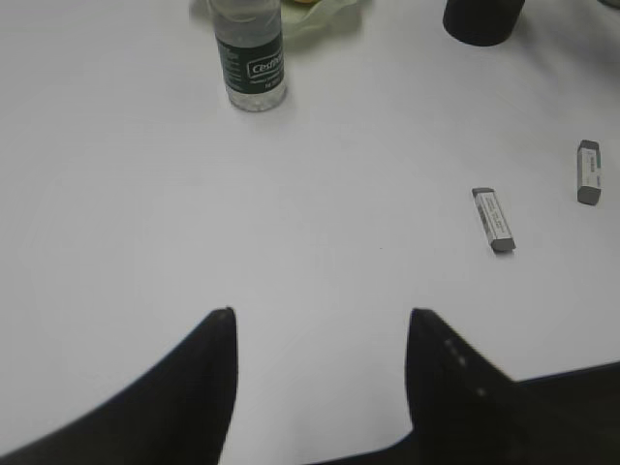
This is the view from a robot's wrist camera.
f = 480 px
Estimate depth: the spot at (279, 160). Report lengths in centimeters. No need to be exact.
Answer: Roughly 43cm.
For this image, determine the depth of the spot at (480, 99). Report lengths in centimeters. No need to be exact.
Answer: Close to 48cm.
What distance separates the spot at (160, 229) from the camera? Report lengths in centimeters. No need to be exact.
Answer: Close to 39cm.
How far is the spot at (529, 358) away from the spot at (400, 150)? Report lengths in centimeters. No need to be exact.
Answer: About 20cm, straight-line.
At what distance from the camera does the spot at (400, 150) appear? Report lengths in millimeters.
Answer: About 442mm from the camera.
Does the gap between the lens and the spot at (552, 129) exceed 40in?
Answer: No.
